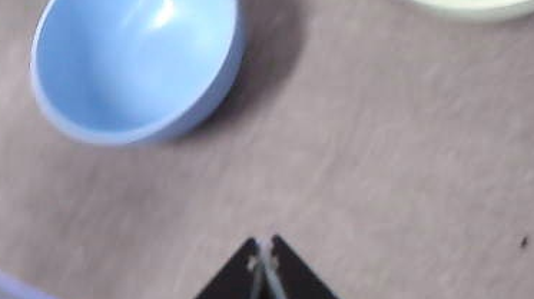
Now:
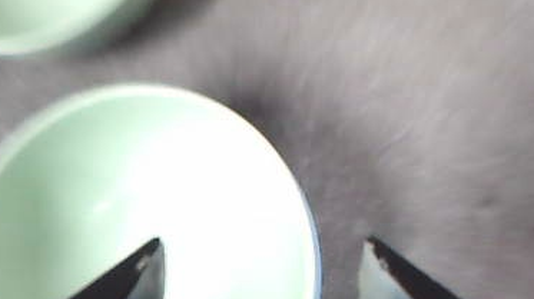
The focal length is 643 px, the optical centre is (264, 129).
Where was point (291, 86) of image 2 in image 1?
out of view
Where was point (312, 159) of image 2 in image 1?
out of view
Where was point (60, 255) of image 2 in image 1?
[82, 71]
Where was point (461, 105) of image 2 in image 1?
out of view
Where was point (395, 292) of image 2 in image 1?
on the gripper
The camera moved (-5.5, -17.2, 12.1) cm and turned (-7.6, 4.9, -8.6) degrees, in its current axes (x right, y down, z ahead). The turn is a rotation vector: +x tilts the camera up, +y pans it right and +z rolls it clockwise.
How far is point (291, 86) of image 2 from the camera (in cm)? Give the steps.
Same point in image 1: out of view, so can't triangulate
Depth by eye ≈ 31.1 cm
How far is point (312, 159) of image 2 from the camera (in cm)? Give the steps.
Same point in image 1: out of view, so can't triangulate
Depth by eye ≈ 29.9 cm
